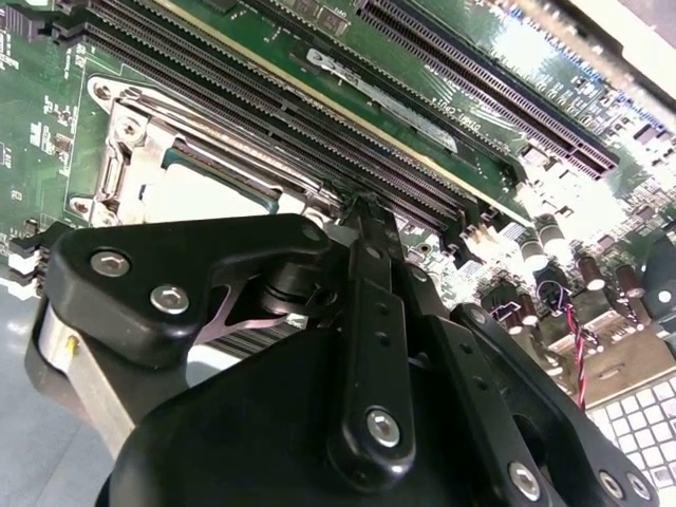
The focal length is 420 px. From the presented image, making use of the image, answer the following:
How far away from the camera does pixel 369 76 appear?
0.118 meters

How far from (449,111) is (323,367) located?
0.091 metres

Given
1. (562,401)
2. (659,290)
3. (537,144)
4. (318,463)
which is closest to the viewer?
(318,463)

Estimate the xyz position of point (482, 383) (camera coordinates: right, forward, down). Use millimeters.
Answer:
(29, 84, 27)

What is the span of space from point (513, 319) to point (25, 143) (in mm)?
203

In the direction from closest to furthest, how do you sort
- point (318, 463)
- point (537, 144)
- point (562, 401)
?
point (318, 463)
point (562, 401)
point (537, 144)

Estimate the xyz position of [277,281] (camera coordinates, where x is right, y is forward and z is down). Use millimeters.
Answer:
(-16, 110, 8)

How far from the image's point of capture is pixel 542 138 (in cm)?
12.2

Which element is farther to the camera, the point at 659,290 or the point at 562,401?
the point at 659,290

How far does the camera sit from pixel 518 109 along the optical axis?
4.64 inches

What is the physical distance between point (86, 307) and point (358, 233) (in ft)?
0.270

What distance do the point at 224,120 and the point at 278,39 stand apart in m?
0.041

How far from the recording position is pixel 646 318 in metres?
0.160

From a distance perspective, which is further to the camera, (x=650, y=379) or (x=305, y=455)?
(x=650, y=379)

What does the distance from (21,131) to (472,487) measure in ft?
0.590

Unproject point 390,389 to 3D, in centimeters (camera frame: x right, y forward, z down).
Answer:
(0.9, 7.3, 2.4)

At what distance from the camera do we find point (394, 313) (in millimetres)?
95

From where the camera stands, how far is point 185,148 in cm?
14.4

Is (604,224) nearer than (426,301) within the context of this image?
No

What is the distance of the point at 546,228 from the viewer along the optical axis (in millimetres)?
153

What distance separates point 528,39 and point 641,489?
10.9 cm

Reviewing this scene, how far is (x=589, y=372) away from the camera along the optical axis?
0.566ft

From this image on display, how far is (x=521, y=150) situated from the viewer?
0.136 meters
